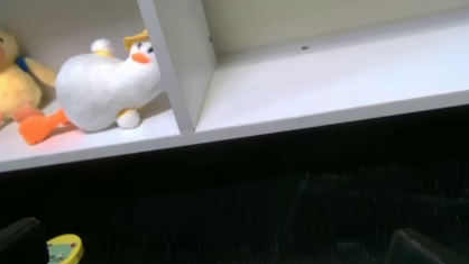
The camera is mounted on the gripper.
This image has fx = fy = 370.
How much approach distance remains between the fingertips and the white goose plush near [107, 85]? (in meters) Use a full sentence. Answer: The approach-axis offset between the TCP and the white goose plush near [107, 85] is 0.237m.
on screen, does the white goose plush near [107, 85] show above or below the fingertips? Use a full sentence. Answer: The white goose plush near [107, 85] appears above the fingertips in the photo.
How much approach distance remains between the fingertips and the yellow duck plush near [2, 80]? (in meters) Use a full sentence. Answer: The approach-axis offset between the TCP and the yellow duck plush near [2, 80] is 0.327m.
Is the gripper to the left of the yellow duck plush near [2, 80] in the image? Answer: no
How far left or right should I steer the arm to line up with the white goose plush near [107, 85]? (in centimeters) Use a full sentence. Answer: To line the gripper up with the white goose plush near [107, 85], it needs to move 11.1cm left.
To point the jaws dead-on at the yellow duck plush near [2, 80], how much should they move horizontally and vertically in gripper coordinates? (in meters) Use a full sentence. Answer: The alignment correction needed for the yellow duck plush near [2, 80] in the gripper frame is 0.268m left and 0.096m down.
